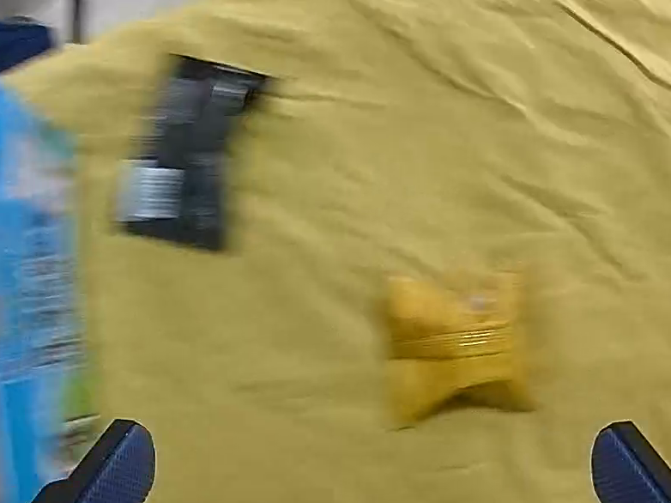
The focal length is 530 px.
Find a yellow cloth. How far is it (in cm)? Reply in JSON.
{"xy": [459, 120], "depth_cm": 32.5}
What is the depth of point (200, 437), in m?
0.295
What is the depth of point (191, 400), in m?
0.299
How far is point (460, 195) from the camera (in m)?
0.316
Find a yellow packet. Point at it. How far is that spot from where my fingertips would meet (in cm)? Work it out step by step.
Where the fingertips would meet: pixel (377, 418), depth ≈ 12.9 cm
Yellow packet: pixel (456, 348), depth ≈ 28.1 cm
Ahead = object depth - fingertip depth = 28.1 - 12.9 = 15.2 cm
Right of the fingertips ≈ 4.4 cm
Down from the fingertips ≈ 0.4 cm
Straight-line distance = sqrt(ahead^2 + right^2 + down^2) = sqrt(15.2^2 + 4.4^2 + 0.4^2) = 15.8 cm
